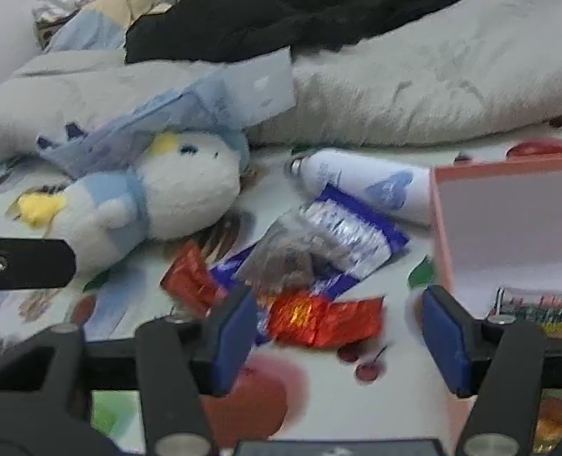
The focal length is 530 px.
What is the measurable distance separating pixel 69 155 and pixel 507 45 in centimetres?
59.6

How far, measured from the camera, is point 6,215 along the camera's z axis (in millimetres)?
691

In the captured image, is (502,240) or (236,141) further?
(236,141)

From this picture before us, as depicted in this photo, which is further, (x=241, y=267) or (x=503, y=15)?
(x=503, y=15)

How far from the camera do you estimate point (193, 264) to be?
0.502m

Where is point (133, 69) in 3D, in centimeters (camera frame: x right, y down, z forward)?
(-25.1, -25.9, 82.9)

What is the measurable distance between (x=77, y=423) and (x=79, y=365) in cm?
2.1

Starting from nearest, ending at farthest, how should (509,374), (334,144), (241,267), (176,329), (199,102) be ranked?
(509,374) → (176,329) → (241,267) → (199,102) → (334,144)

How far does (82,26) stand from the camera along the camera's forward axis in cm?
124.9

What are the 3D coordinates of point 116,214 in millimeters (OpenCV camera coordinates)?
(-163, -11, 505)

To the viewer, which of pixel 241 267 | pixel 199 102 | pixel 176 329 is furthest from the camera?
pixel 199 102

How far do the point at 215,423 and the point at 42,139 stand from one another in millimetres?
403

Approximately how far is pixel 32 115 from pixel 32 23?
125.1cm

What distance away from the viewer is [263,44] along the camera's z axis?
755 mm

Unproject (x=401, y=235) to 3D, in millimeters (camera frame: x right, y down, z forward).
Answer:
(116, 8, 502)

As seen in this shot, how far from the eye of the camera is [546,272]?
17.35 inches

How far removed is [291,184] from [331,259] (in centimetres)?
18.3

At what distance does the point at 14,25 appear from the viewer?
1618 mm

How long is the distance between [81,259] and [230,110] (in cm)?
23.1

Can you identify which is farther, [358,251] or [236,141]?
[236,141]

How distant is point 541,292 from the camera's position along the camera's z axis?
1.368ft

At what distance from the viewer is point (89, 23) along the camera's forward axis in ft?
4.132

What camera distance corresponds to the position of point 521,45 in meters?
0.653
